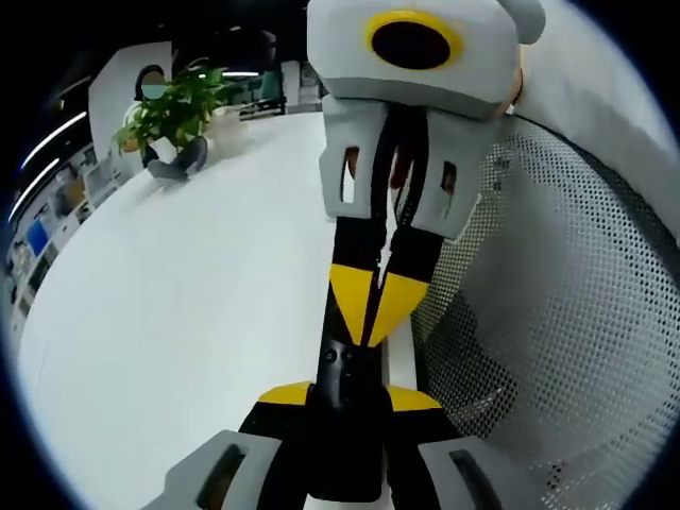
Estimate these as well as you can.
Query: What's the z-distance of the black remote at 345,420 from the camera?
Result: About 0.094 meters.
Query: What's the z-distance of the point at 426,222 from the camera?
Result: About 0.097 meters.
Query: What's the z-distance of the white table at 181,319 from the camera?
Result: About 0.151 meters.
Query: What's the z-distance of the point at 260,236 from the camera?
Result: About 0.227 meters.
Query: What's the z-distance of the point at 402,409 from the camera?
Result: About 0.078 meters.
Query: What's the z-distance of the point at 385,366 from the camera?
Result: About 0.134 meters.
